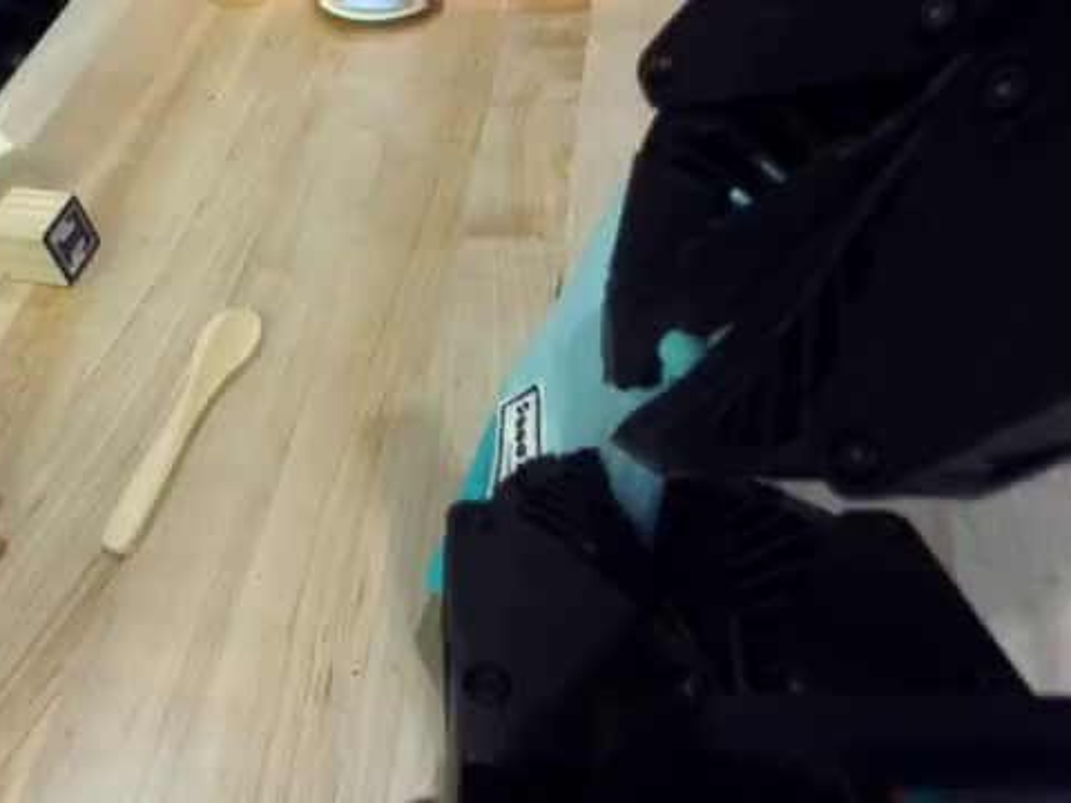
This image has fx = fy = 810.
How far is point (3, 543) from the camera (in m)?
0.286
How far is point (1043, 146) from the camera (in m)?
0.111
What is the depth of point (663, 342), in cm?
18.4
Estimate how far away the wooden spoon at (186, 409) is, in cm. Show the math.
Actual size: about 11.2 cm
Edge pixels: (101, 546), (250, 308)
Apparent size = sqrt((250 - 101)^2 + (546 - 308)^2) = 281 px
Depth = focal length * actual size / apparent size = 810 * 11.2 / 281 = 32.3 cm
